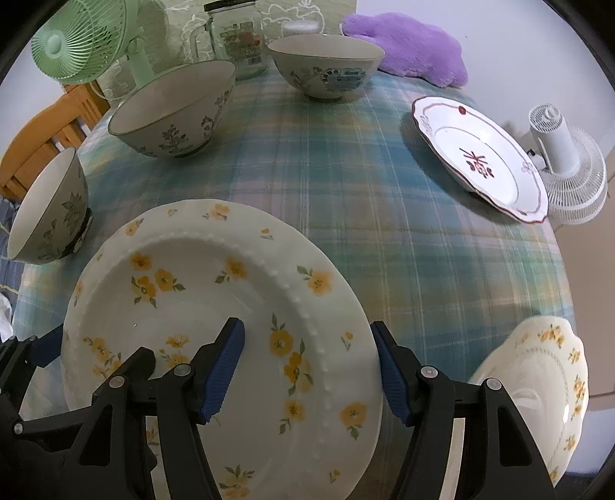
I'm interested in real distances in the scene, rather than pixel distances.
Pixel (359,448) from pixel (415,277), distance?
Estimated: 0.109 meters.
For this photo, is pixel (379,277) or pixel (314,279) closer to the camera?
Pixel (314,279) is closest.
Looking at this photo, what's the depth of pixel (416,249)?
The depth is 0.152 meters.
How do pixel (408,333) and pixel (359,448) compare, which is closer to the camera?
Closer: pixel (359,448)
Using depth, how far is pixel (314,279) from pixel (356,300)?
My estimate is 0.021 meters.
